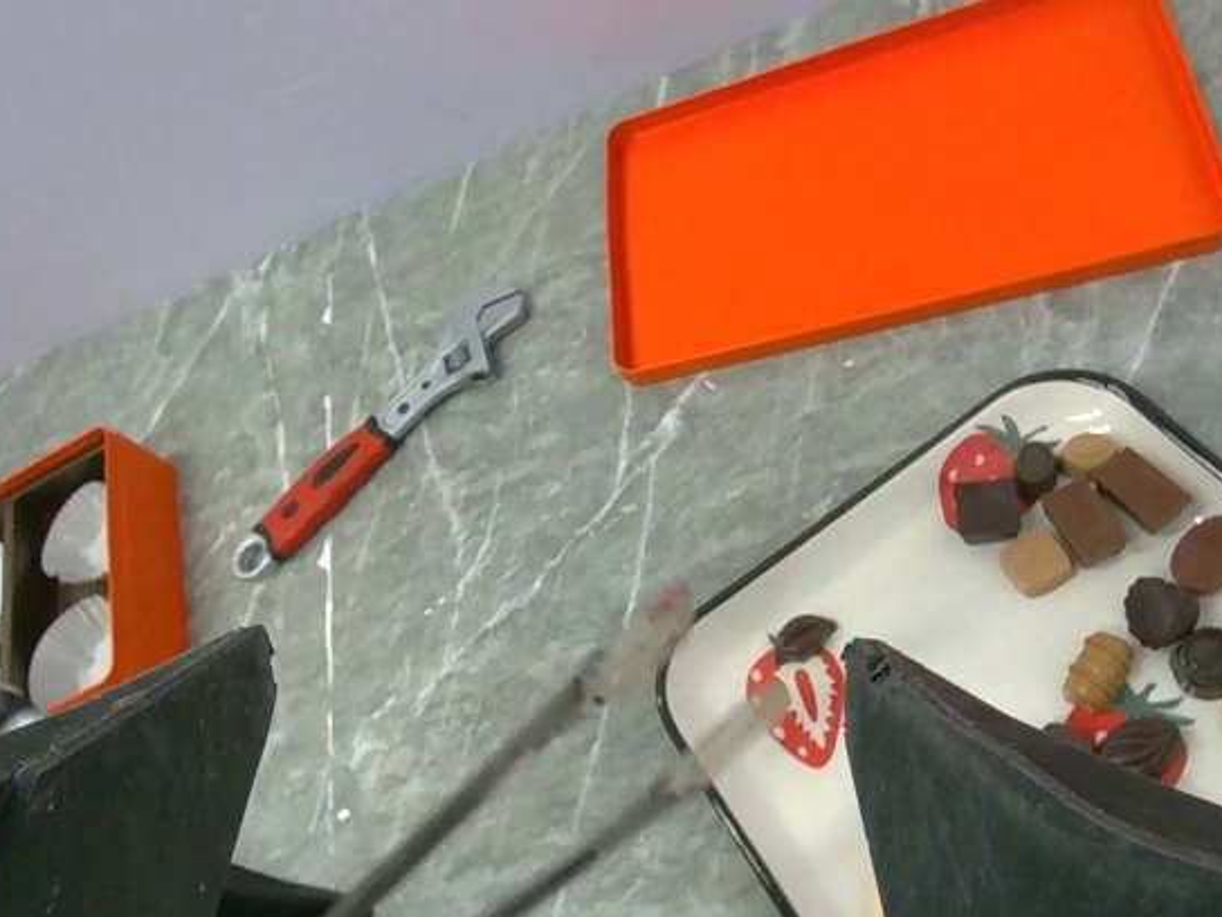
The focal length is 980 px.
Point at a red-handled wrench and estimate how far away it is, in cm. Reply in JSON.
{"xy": [493, 313], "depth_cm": 62.7}
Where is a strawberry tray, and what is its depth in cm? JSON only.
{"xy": [874, 572], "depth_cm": 46.9}
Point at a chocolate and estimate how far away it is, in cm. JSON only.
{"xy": [1160, 607], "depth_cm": 39.7}
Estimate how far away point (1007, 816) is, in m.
0.09
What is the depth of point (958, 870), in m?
0.10
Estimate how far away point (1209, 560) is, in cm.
40.0
